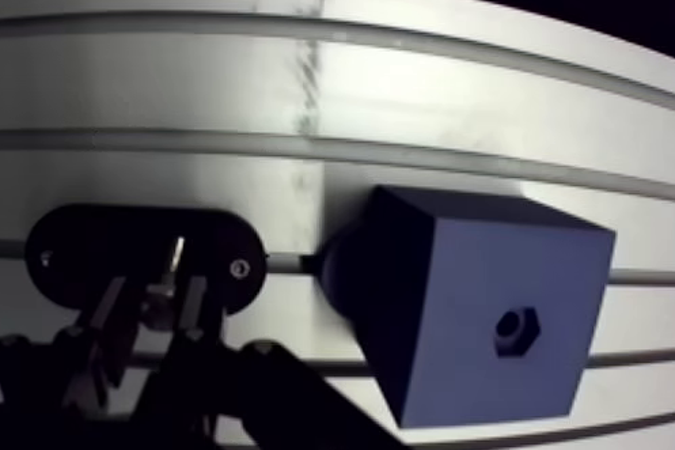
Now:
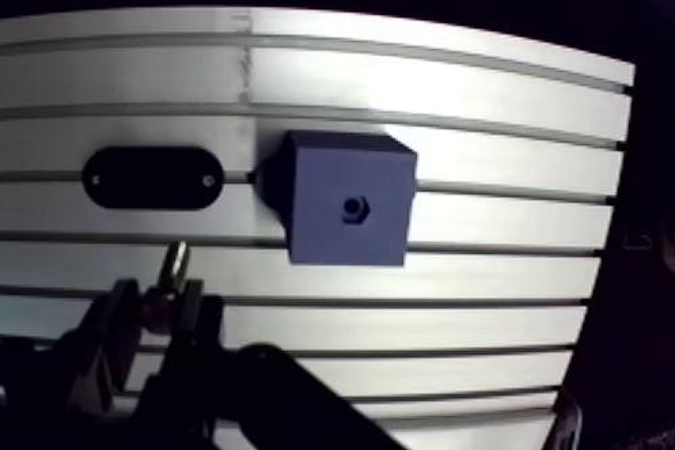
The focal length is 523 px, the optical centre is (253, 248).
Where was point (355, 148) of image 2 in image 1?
[525, 221]
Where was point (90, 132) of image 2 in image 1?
[41, 177]
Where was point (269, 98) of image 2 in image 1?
[345, 130]
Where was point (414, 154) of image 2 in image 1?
[611, 233]
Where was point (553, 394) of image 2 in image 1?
out of view
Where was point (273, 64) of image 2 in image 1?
[354, 72]
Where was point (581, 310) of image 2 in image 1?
out of view
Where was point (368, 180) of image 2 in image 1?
[541, 278]
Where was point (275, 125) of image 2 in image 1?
[354, 177]
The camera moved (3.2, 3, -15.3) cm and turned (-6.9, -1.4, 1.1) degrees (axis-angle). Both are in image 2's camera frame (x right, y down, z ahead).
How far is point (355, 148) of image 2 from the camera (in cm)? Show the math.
Same point in image 1: (525, 221)
Lens distortion: too large to triangulate
Estimated depth ≈ 30.3 cm
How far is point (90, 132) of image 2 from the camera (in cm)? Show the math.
Same point in image 1: (41, 177)
Lens distortion: too large to triangulate
Estimated depth ≈ 36.4 cm
